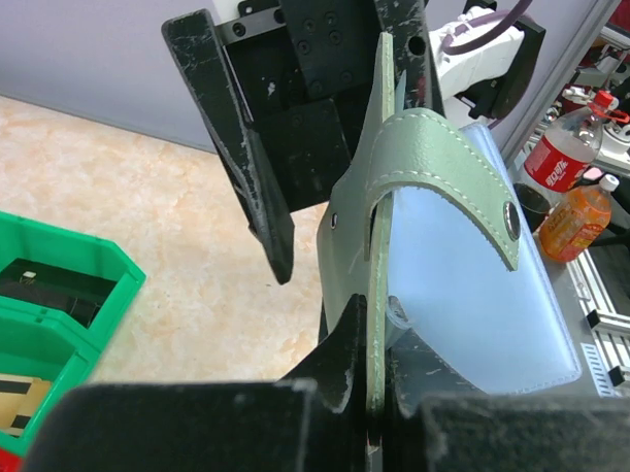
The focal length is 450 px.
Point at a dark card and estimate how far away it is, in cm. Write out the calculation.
Location: (44, 290)
Opposite edges: (4, 268), (101, 305)
Apparent size = √((101 - 4)² + (305 - 268)²) = 104 px
Actual size ≈ 12.7 cm
Distance from the camera = focal length · actual size / apparent size = 450 · 12.7 / 104 = 55.0 cm
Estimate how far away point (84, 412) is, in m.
0.033
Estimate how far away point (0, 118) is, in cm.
72.8
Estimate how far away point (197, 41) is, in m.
0.184
